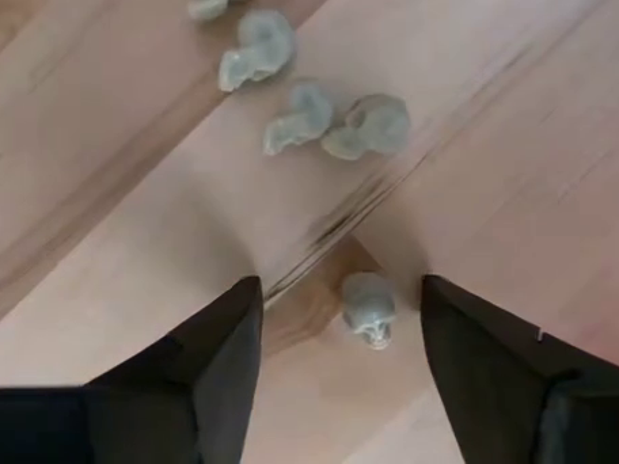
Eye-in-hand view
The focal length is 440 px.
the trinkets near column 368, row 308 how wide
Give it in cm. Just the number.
1.2
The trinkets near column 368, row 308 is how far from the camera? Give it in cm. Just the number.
10.2
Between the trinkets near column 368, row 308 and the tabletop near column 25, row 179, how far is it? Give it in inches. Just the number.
3.4
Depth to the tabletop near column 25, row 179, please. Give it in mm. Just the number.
102
